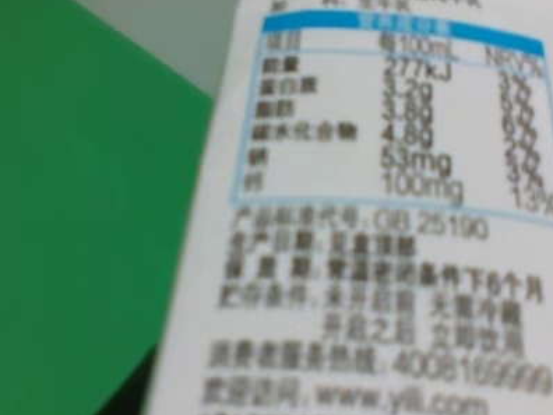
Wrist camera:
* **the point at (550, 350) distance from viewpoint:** 64 mm
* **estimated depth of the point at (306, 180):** 73 mm
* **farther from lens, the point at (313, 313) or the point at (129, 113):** the point at (129, 113)
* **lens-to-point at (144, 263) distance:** 557 mm
